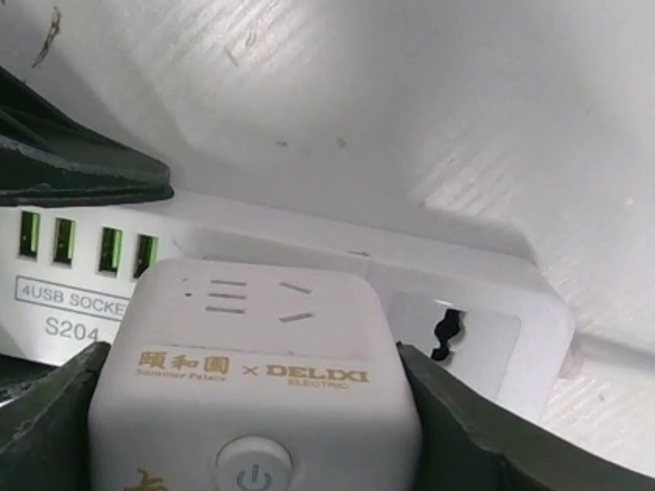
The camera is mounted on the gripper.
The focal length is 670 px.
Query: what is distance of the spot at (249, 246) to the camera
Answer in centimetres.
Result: 18.4
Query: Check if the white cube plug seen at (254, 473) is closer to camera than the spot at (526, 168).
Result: yep
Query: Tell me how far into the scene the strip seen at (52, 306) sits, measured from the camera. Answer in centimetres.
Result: 18.4
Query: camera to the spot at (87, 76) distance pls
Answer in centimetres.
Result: 18.4
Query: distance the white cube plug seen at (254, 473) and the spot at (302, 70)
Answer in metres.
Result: 0.115
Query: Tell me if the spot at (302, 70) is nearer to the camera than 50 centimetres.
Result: yep
